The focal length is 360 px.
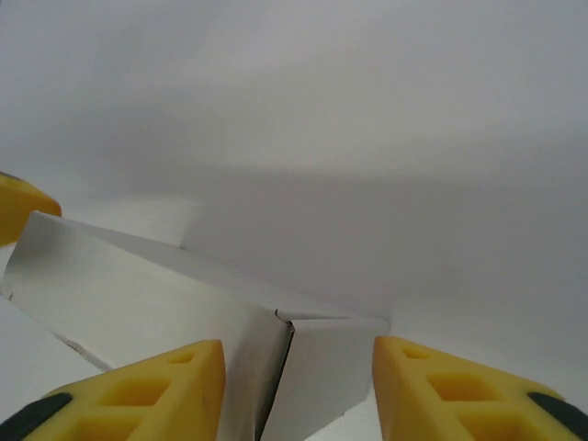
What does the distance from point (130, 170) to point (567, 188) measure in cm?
30.1

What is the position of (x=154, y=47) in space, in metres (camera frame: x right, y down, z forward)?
(-0.132, -0.162, 0.334)

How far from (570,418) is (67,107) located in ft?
1.532

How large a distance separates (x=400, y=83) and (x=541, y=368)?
0.156 m

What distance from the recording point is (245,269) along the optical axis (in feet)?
0.735

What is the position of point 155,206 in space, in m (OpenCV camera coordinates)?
(-0.109, -0.011, 0.278)

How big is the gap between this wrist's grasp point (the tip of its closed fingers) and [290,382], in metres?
0.010

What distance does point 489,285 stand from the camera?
6.28 inches

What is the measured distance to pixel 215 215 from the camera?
0.810ft

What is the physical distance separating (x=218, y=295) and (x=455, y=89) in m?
0.163

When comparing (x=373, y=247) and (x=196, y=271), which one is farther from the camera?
(x=373, y=247)

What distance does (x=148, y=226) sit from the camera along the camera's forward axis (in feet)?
0.908

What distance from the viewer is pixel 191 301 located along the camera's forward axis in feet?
0.355

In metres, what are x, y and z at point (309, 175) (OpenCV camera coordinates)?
(0.008, -0.027, 0.219)

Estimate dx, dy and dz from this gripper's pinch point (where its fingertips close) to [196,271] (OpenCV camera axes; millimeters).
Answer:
(-40, -16, 45)

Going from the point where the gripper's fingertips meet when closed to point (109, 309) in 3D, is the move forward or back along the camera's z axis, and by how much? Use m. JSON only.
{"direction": "forward", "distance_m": 0.028}

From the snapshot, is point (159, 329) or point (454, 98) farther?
point (454, 98)

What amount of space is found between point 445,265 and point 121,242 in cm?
14.8

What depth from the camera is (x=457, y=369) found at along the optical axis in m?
0.073

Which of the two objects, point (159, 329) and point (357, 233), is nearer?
point (159, 329)

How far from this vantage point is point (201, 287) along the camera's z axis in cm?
10.8

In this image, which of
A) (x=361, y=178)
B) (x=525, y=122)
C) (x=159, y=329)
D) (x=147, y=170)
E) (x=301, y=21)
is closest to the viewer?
(x=159, y=329)

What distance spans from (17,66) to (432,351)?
0.615 meters

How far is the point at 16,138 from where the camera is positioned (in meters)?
0.430

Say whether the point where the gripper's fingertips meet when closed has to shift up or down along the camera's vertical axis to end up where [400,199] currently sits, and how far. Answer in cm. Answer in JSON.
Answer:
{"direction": "up", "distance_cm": 4.6}

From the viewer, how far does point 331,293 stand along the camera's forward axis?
19.4 cm

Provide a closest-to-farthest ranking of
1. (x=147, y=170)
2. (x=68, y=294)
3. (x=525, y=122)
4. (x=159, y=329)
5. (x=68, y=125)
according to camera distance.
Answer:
(x=159, y=329) < (x=68, y=294) < (x=525, y=122) < (x=147, y=170) < (x=68, y=125)
